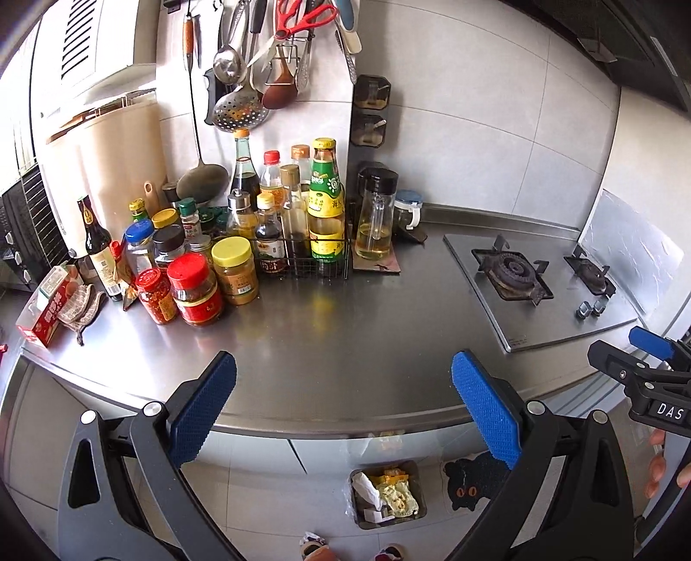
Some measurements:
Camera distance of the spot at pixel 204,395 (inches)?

3.1 inches.

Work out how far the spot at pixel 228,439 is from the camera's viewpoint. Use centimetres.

45.7 centimetres.

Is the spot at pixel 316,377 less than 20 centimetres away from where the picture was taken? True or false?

False.

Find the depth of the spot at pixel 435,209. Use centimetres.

75.7 centimetres.

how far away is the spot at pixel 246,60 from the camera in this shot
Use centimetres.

33.5 centimetres.

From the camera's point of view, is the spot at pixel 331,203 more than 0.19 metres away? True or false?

True.

